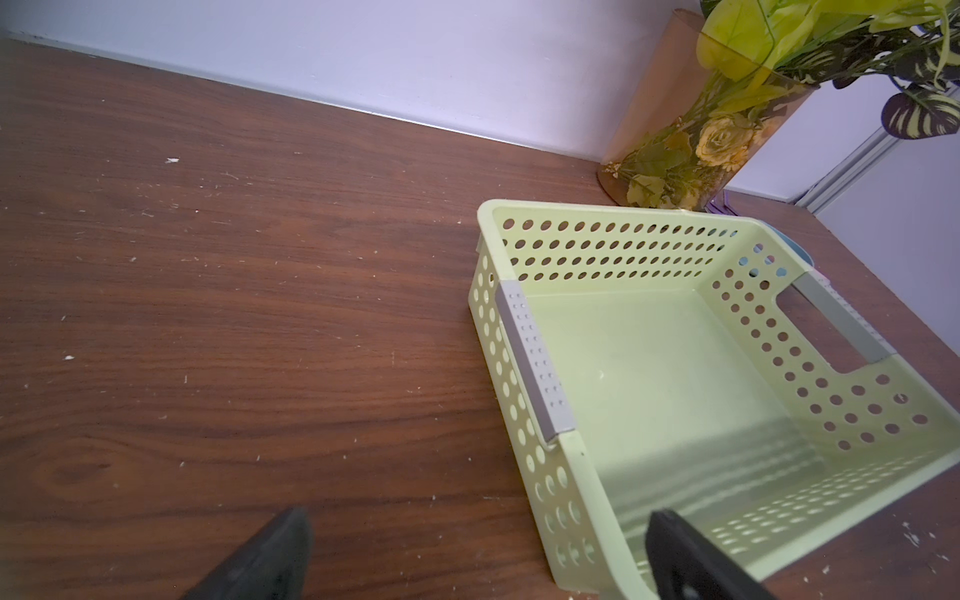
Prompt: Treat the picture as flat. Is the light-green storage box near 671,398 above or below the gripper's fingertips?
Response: above

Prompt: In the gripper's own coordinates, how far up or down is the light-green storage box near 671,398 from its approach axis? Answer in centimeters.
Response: down by 8.8cm

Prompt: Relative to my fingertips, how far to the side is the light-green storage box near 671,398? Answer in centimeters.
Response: right by 15.7cm

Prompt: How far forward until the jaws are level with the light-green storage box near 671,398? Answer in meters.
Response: 0.159m

